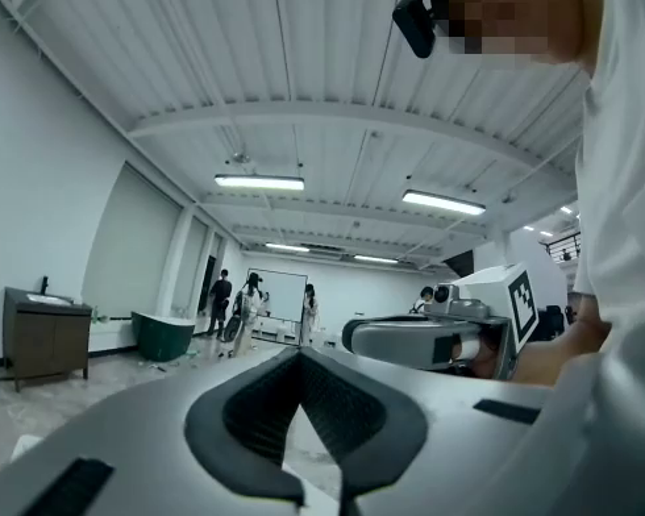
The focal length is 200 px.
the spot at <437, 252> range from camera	4.9 meters.
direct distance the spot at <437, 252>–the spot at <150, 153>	6.2 meters.
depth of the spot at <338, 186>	3.0 meters.
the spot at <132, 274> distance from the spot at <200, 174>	2.0 meters.
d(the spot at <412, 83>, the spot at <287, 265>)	4.3 meters.
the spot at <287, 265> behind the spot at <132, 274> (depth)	2.6 meters.
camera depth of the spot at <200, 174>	2.8 meters.
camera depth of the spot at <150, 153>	2.0 meters.
